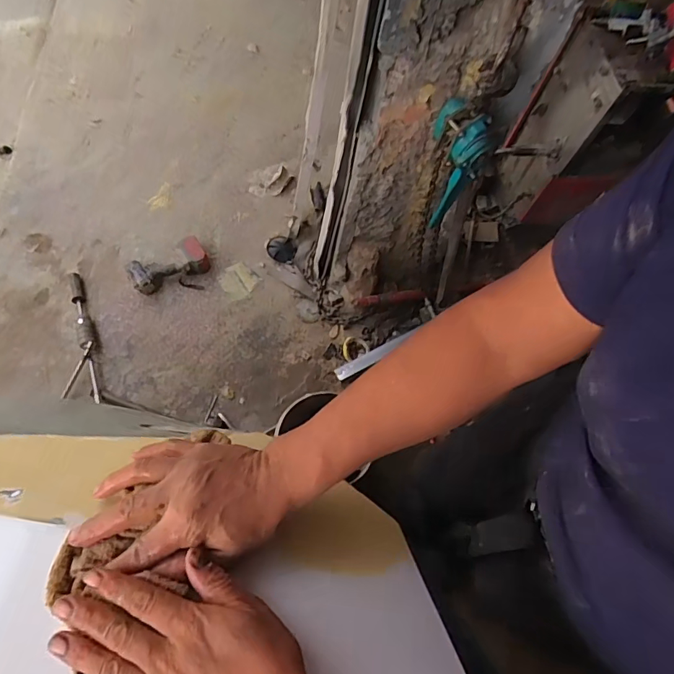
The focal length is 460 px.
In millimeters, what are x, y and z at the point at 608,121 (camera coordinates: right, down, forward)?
(812, -644, 1387)

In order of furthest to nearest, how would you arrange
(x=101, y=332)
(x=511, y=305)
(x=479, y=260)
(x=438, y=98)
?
(x=479, y=260)
(x=101, y=332)
(x=438, y=98)
(x=511, y=305)

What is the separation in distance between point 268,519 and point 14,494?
24.0cm

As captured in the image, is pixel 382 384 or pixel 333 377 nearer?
pixel 382 384

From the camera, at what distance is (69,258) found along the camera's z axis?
1610mm

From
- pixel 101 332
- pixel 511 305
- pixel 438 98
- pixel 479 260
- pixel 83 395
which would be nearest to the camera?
pixel 511 305

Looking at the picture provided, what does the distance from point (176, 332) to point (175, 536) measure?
1.239 m

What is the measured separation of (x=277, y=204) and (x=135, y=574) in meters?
1.580

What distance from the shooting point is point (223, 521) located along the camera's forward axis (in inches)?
15.23

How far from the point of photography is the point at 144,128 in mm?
1821

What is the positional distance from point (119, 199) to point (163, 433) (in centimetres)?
142.6

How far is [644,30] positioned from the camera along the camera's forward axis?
1330 mm

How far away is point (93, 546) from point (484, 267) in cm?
163.6

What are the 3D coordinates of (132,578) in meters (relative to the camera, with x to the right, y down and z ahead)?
(-0.163, 0.193, 0.370)

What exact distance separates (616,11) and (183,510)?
5.703 feet

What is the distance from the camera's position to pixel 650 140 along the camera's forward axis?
1.577 m

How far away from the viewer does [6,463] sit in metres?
0.456

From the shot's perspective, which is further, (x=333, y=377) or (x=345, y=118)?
(x=333, y=377)

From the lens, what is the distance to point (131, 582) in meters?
0.367

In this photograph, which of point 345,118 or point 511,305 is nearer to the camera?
point 511,305

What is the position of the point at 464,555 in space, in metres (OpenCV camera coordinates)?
(0.361, 0.617, 1.310)

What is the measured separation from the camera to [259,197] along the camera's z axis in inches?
70.03

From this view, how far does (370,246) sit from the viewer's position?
1.467m
